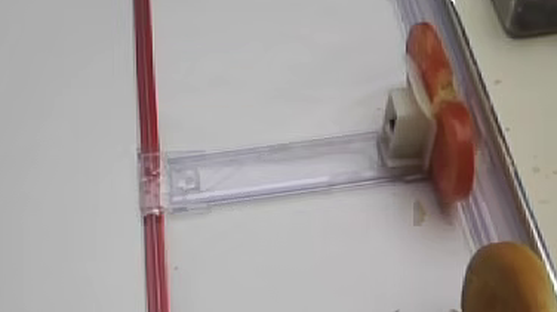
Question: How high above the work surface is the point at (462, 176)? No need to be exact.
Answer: Relative to the work surface, the height of the point at (462, 176) is 43mm.

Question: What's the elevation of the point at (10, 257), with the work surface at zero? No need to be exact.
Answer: The point at (10, 257) is 0mm above the work surface.

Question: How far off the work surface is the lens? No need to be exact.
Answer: The lens's height over the work surface is 323mm.

